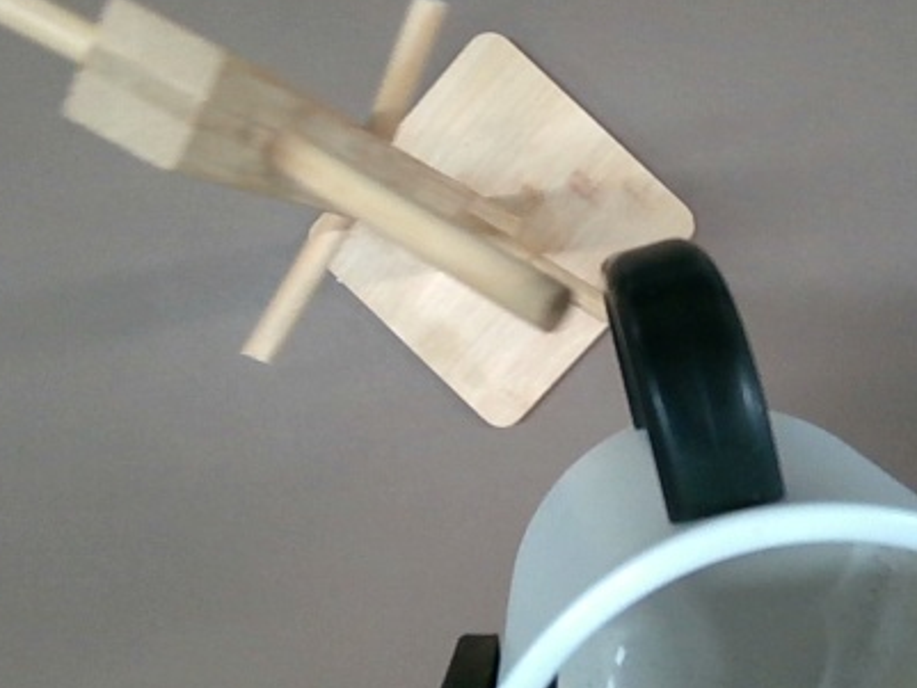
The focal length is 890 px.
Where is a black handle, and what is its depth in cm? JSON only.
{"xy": [691, 378], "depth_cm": 11.2}
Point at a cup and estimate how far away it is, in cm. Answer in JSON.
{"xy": [803, 625], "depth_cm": 18.5}
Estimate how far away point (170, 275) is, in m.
0.53
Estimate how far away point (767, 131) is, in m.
0.47
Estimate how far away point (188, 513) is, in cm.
53.7
